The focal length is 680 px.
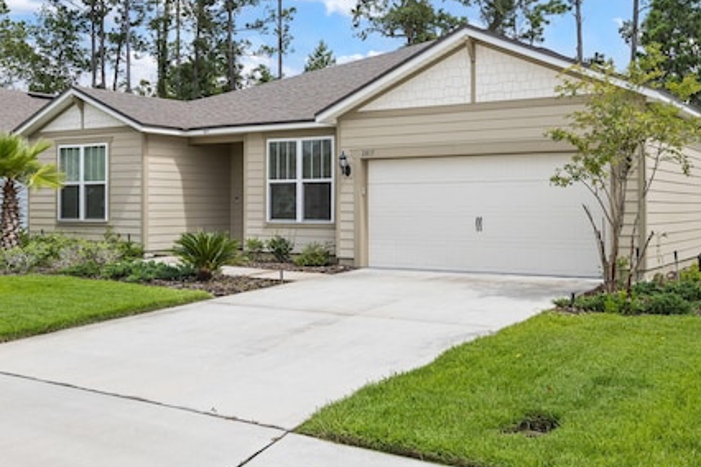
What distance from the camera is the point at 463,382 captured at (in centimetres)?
509

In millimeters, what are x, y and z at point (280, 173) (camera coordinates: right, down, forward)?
(-1471, -1279, 14516)

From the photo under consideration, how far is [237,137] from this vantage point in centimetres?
1514

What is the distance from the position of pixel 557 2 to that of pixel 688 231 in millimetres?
21152

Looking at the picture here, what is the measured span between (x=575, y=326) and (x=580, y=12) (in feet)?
91.3

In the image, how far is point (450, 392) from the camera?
486 cm

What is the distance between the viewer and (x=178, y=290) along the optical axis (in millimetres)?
10176

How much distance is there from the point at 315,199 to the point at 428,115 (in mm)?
3246

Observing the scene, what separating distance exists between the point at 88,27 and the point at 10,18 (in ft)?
24.8

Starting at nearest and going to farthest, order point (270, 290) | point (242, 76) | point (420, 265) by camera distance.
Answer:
1. point (270, 290)
2. point (420, 265)
3. point (242, 76)

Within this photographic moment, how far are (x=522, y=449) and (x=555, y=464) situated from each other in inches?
9.5

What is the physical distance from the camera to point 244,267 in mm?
13566

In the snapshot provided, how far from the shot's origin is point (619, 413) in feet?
13.9

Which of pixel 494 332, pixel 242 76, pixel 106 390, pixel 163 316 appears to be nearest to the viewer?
pixel 106 390

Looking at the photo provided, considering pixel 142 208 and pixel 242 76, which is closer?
pixel 142 208

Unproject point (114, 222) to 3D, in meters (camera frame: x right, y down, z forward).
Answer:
(-5.27, -0.25, 15.60)

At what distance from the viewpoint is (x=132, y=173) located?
15.3 meters

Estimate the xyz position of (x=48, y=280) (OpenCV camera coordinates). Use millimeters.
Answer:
(-4713, 727, 11011)

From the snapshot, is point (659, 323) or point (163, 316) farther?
point (163, 316)

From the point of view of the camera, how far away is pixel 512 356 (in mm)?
5804

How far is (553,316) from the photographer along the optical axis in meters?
7.56

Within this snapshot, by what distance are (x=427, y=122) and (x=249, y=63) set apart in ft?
79.6

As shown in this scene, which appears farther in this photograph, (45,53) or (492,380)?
(45,53)
